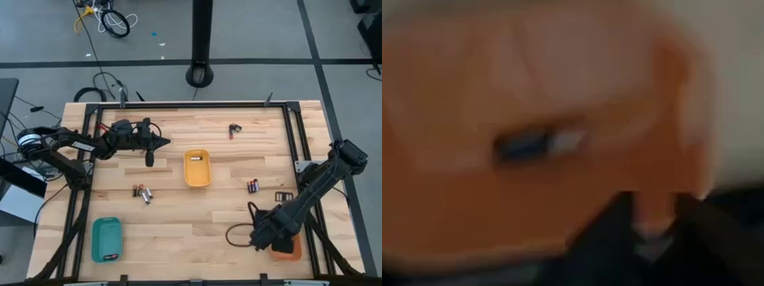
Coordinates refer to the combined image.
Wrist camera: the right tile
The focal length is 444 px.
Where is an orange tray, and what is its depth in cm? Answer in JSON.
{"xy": [486, 142], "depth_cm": 23.2}
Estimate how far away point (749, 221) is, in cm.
26.5
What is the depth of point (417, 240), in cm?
20.9
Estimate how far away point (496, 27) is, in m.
0.201
